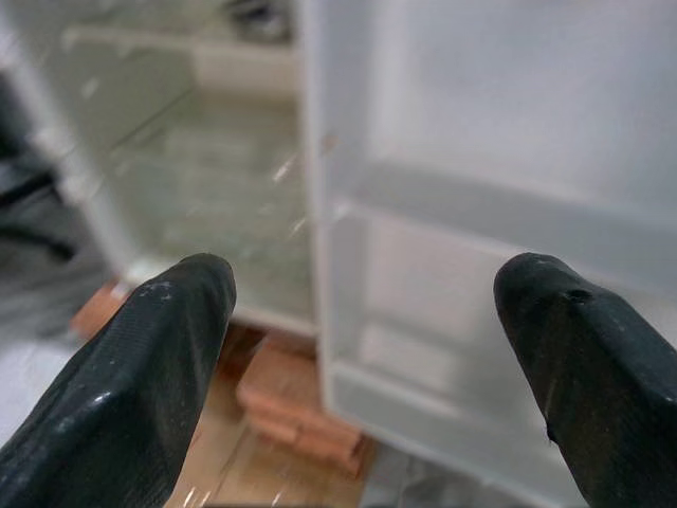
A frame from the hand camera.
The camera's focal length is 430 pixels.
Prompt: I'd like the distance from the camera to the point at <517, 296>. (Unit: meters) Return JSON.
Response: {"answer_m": 0.093}

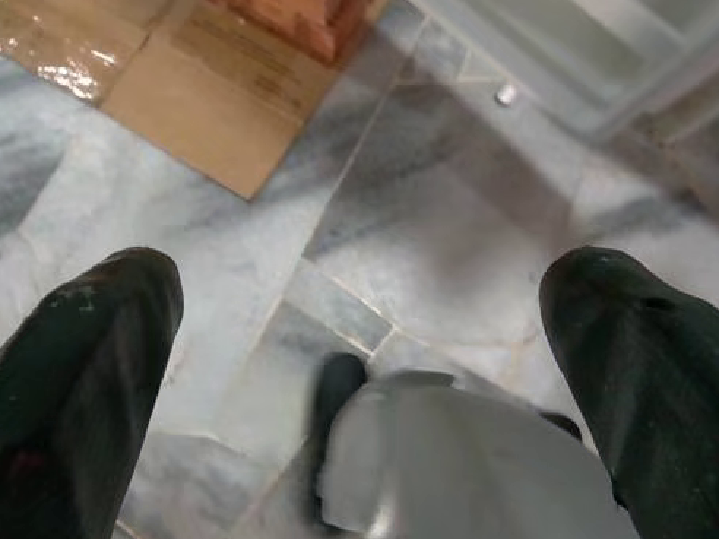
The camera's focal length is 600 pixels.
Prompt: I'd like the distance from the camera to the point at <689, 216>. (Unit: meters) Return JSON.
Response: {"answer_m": 0.731}

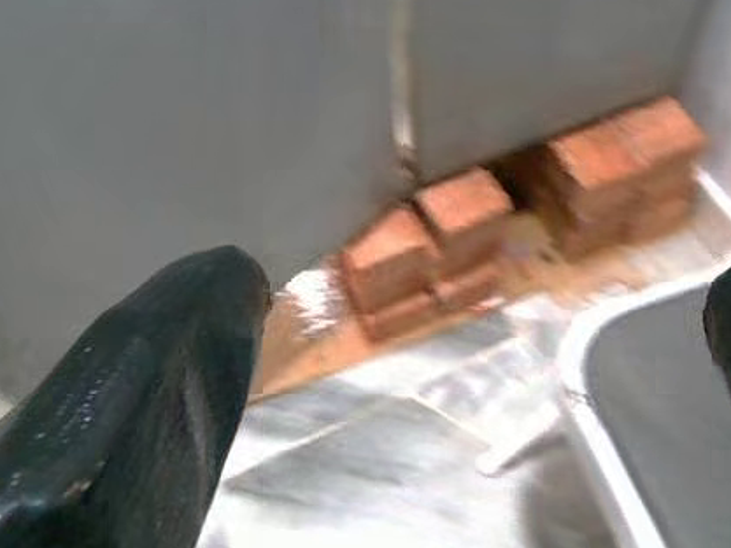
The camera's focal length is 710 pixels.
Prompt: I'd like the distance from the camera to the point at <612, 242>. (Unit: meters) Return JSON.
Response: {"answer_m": 0.981}

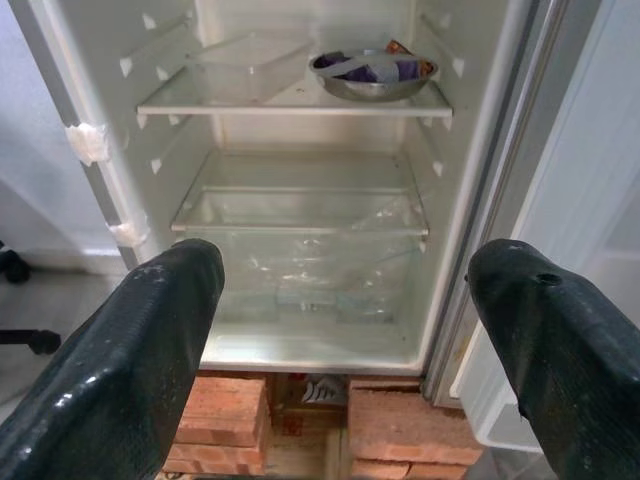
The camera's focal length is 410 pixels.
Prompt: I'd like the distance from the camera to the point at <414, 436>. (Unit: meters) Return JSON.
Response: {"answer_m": 0.645}

